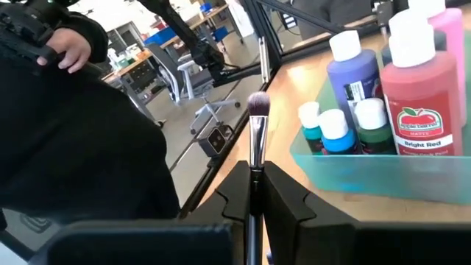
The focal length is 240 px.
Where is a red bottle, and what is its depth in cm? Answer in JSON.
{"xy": [419, 80], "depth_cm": 17.8}
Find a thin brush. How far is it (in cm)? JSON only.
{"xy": [259, 99], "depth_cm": 10.2}
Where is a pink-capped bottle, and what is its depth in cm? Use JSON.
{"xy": [445, 18], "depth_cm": 22.3}
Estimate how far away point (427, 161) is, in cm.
20.2
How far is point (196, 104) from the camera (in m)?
3.75
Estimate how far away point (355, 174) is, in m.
0.26
